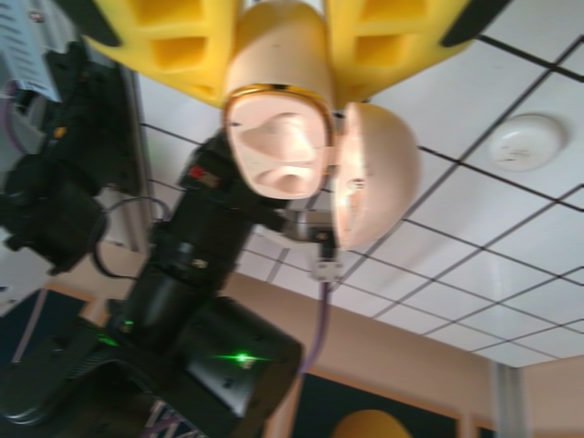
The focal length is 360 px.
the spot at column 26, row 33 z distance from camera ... 316 millimetres
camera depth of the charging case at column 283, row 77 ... 61 millimetres
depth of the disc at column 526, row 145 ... 264 millimetres
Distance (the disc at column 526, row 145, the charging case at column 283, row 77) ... 268 millimetres
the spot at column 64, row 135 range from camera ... 363 millimetres
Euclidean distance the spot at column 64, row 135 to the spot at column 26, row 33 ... 93 millimetres
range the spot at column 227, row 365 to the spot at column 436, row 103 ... 237 millimetres
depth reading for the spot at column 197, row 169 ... 222 millimetres
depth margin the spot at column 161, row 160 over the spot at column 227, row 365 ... 227 millimetres
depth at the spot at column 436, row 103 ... 277 millimetres
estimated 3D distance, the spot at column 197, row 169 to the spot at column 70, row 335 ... 122 millimetres
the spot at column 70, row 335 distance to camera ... 209 millimetres
